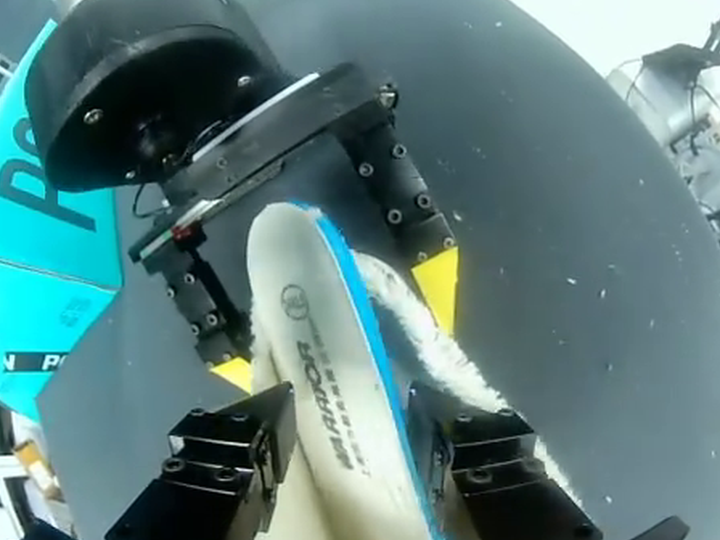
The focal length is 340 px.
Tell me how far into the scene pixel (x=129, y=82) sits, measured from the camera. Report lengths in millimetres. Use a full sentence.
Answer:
Pixel (x=129, y=82) has a depth from the camera of 51 millimetres.
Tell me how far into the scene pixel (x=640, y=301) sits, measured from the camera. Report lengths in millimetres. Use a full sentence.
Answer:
Pixel (x=640, y=301) has a depth from the camera of 127 millimetres.
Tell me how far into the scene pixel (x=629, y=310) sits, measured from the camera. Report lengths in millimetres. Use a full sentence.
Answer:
Pixel (x=629, y=310) has a depth from the camera of 129 millimetres.
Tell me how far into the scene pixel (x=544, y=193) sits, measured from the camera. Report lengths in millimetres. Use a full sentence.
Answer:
Pixel (x=544, y=193) has a depth from the camera of 153 millimetres.
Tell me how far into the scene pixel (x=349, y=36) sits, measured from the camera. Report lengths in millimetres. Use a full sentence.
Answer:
Pixel (x=349, y=36) has a depth from the camera of 213 millimetres.
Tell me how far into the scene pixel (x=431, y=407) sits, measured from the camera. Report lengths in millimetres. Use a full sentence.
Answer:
Pixel (x=431, y=407) has a depth from the camera of 90 millimetres.
